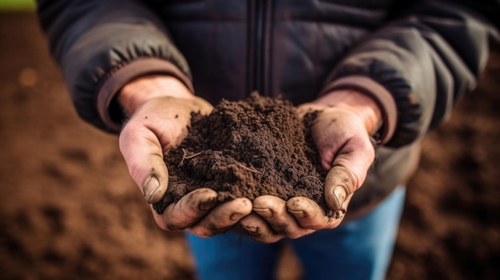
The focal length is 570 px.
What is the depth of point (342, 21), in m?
0.716
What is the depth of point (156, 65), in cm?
67.5
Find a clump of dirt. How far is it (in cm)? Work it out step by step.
Pixel: (248, 154)
Opposite edges: (166, 159), (316, 151)
Span in the image = sqrt((316 - 166)^2 + (159 - 151)^2) = 150 px
Physical span: about 16.0 cm
Depth = focal length * physical span / span in the image = 570 * 16.0 / 150 = 60.8 cm
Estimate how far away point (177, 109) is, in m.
0.634
